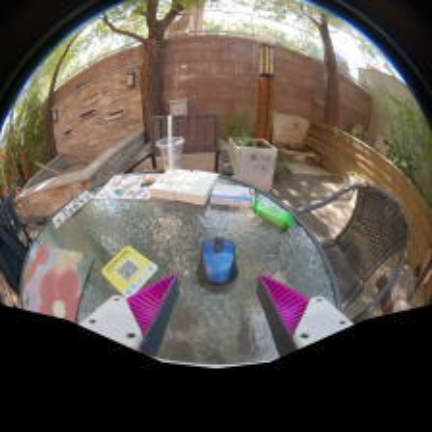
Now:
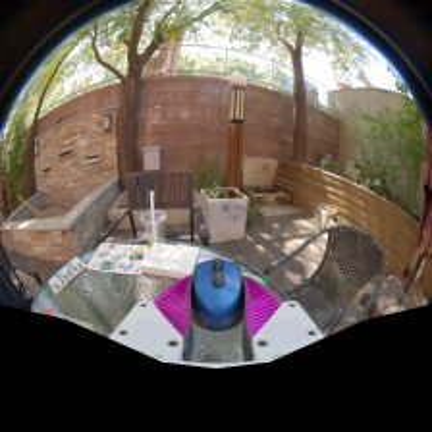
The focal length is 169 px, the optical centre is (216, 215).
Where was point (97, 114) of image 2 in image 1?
[119, 74]
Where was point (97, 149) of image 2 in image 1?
[121, 105]
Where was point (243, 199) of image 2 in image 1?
[272, 150]
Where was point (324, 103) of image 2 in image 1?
[355, 76]
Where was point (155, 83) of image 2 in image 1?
[179, 42]
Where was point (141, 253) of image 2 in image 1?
[154, 180]
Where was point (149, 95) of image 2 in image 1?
[174, 53]
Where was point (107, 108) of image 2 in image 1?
[129, 68]
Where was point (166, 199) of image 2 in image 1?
[191, 142]
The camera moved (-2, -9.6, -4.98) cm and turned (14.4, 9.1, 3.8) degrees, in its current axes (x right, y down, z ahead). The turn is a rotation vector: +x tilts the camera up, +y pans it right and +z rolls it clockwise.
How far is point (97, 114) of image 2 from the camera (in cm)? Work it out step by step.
Match in image 1: (119, 74)
Lens distortion: too large to triangulate
Depth ≈ 205.0 cm
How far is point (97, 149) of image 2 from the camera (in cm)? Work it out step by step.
Match in image 1: (121, 105)
Lens distortion: too large to triangulate
Depth ≈ 235.9 cm
